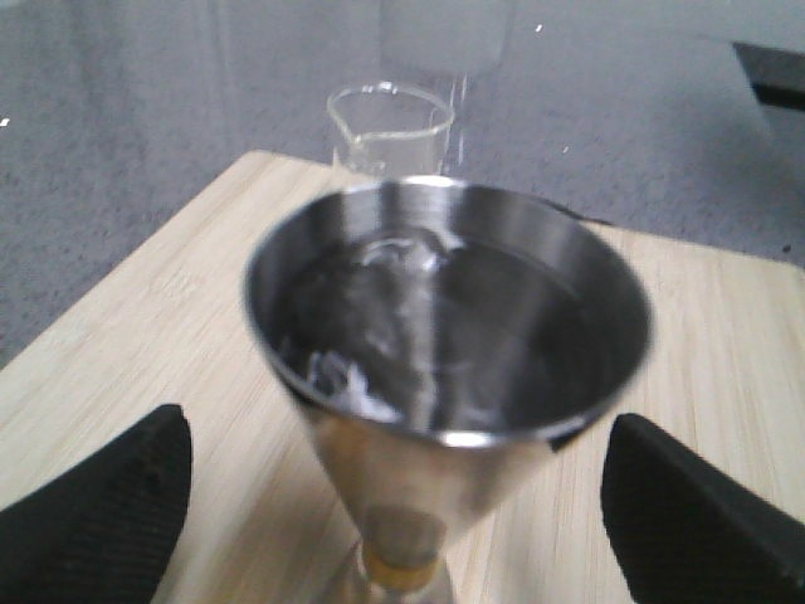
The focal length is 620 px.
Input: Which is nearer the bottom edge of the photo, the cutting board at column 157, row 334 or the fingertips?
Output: The fingertips are closer to the bottom edge than the cutting board at column 157, row 334.
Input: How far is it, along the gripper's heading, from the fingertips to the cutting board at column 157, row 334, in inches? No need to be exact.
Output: About 4 inches.
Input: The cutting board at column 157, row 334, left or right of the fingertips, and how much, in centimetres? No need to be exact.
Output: From here, 8 centimetres to the left.
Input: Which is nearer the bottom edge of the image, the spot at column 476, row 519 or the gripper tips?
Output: The spot at column 476, row 519 is closer to the bottom edge than the gripper tips.
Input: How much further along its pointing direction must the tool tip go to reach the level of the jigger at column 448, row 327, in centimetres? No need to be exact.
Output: 1 centimetre.
